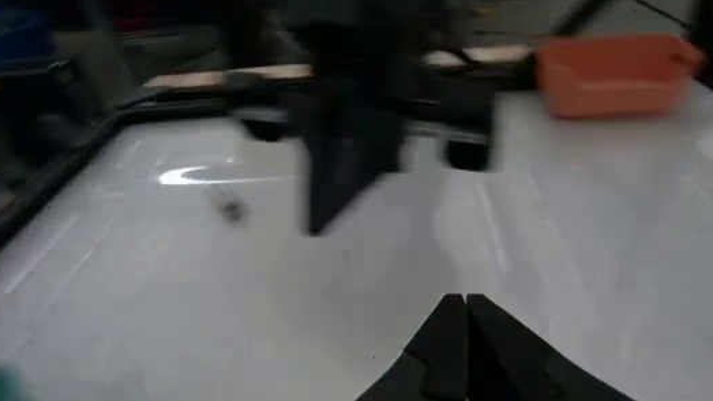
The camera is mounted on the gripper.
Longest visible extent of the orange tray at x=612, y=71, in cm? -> ~16.5 cm
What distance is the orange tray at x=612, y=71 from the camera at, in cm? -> ~53.0 cm
